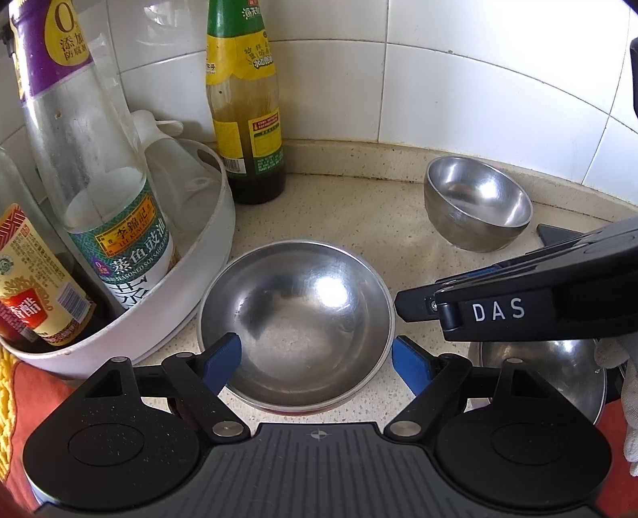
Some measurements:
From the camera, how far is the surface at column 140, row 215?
149 millimetres.
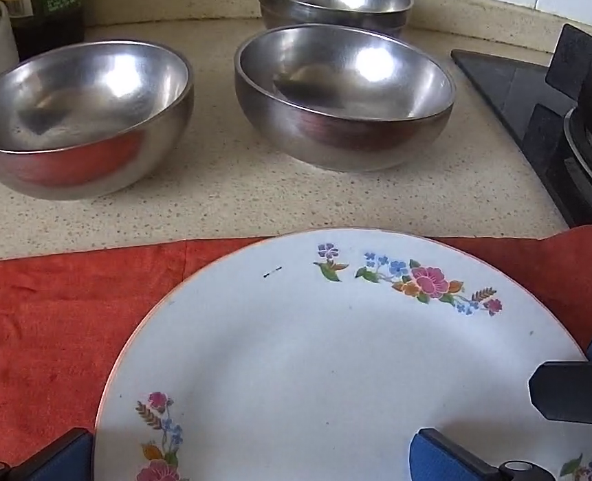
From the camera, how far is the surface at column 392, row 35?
342 millimetres.
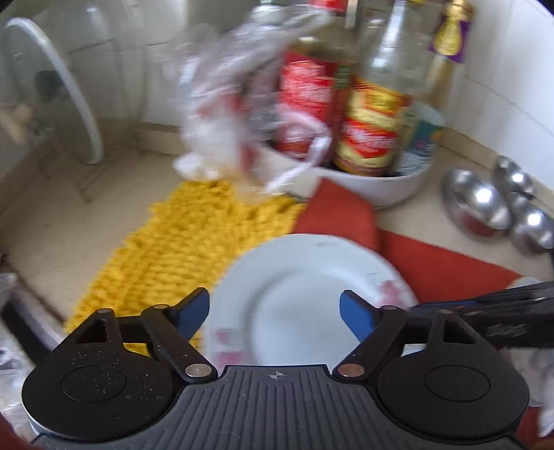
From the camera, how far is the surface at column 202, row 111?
176 millimetres.
